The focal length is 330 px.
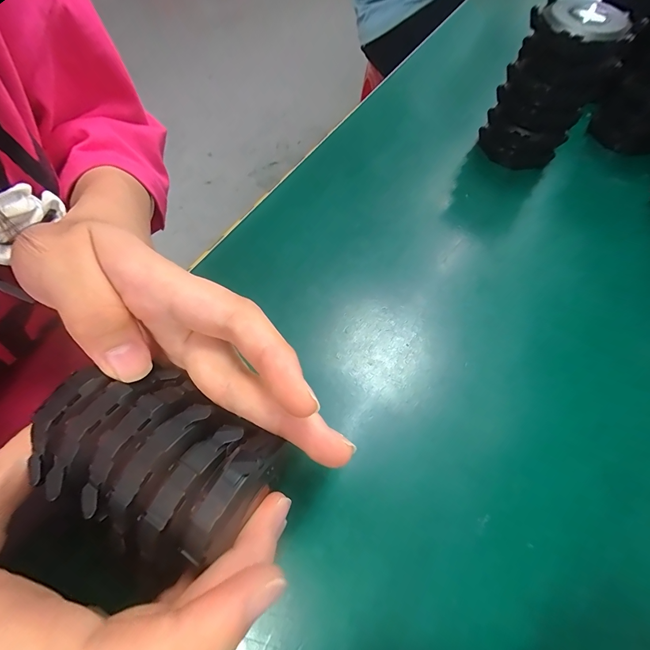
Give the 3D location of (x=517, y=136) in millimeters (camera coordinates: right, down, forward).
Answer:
(131, -128, 224)

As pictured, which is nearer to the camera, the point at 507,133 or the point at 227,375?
the point at 227,375

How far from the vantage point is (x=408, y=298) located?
2.017 feet

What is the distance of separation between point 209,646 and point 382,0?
103.4cm

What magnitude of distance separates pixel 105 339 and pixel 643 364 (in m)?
0.475

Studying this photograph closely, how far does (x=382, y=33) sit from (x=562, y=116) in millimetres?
830

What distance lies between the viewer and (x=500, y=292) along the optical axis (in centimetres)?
45.0

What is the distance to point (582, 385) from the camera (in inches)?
16.55

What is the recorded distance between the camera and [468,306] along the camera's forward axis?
1.692 ft

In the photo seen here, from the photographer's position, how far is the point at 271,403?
112 mm

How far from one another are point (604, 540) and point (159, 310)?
1.899 ft

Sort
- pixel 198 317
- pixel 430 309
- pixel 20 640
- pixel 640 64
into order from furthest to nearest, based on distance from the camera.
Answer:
pixel 430 309, pixel 640 64, pixel 198 317, pixel 20 640

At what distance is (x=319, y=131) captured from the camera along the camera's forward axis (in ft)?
4.950

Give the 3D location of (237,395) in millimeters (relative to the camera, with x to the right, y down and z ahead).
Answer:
(-31, 25, 113)

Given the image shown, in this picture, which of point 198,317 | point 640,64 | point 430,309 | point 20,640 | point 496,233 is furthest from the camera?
point 430,309

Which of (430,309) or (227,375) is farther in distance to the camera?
(430,309)

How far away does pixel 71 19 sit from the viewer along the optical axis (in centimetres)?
20.1

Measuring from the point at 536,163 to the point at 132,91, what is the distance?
31.0 centimetres

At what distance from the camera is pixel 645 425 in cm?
37.1

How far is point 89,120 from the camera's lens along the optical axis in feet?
0.767

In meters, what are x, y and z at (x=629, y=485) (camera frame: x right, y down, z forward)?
(0.369, 0.196, 0.400)

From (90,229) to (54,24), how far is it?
0.603 ft

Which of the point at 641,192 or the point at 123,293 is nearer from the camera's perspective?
the point at 123,293
